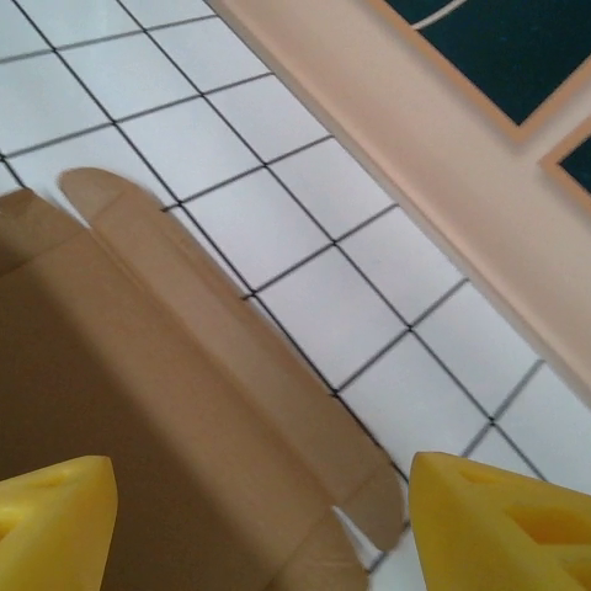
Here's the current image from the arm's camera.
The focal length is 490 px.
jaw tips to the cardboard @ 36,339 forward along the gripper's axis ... 20.6 cm.
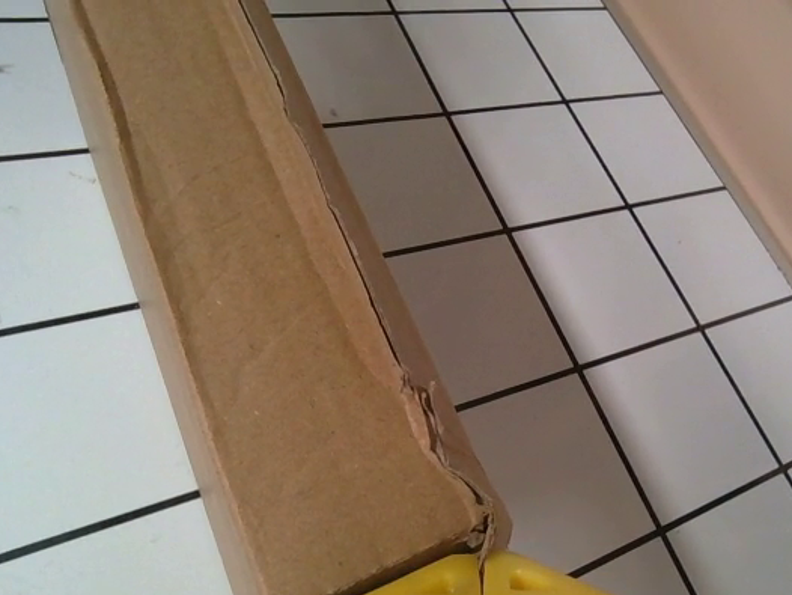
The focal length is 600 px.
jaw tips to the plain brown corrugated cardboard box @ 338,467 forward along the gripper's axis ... 1.7 cm.
